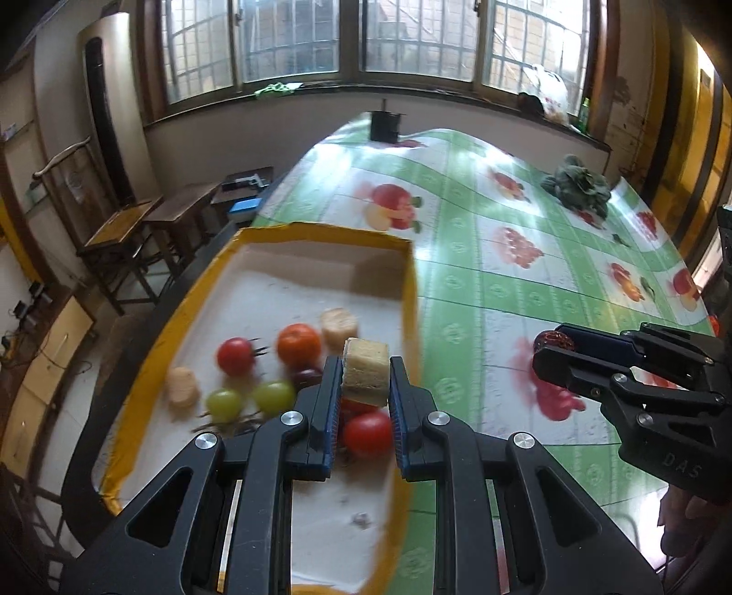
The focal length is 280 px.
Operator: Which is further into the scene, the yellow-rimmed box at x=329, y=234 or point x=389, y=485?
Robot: yellow-rimmed box at x=329, y=234
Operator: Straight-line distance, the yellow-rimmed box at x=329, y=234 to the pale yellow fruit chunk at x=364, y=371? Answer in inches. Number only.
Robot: 7.6
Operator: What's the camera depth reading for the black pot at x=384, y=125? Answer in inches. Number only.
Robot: 17.4
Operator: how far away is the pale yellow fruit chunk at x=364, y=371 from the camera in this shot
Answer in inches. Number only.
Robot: 4.2
